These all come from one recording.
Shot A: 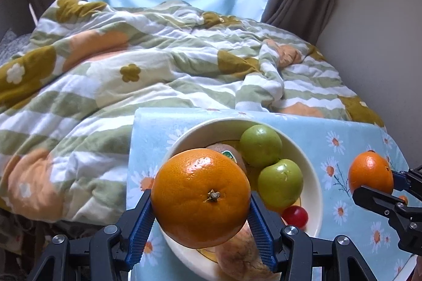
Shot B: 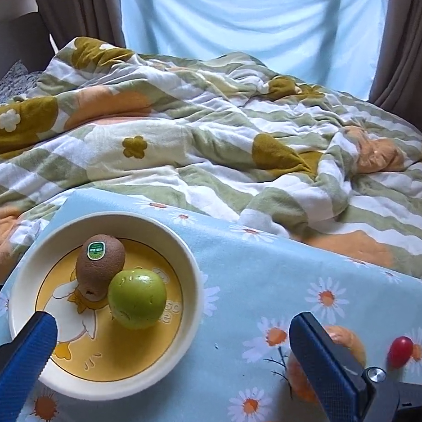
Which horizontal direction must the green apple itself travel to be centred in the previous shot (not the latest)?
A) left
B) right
A
